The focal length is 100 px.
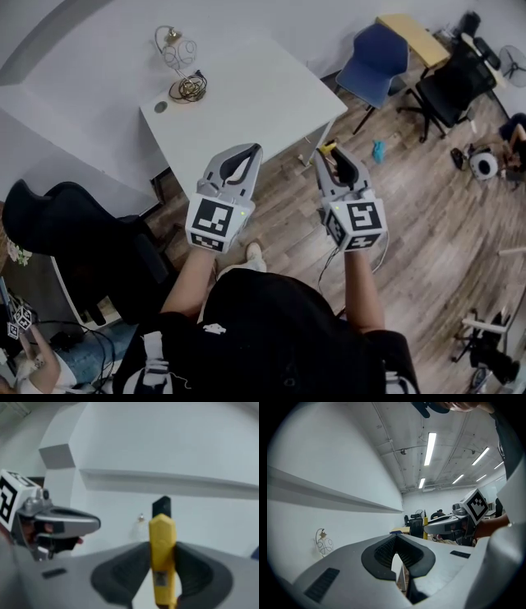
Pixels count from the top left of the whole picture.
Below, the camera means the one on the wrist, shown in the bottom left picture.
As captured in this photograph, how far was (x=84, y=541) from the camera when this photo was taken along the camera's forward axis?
1007 mm

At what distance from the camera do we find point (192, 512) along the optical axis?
0.800 metres

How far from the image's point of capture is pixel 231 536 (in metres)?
0.698

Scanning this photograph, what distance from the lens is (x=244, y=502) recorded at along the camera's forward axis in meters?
0.653

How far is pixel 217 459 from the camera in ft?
1.959

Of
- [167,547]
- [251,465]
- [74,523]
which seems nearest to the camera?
[167,547]

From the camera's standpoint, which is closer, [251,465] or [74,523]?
[74,523]

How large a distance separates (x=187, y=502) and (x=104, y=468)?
0.787 m

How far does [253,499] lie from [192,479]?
0.975 metres

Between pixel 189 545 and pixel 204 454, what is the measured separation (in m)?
0.926

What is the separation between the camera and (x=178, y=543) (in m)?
0.094

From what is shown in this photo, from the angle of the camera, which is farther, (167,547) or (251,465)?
(251,465)

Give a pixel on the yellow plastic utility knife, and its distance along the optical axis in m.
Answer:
(162, 555), 0.102 m

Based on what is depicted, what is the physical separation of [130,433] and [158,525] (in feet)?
3.010

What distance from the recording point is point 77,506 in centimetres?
90.3

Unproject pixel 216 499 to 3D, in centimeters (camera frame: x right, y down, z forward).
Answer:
(85.5, -4.1, 74.5)

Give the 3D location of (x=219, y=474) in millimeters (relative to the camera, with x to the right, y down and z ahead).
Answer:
(758, -261, 594)

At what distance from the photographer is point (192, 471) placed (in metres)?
0.650
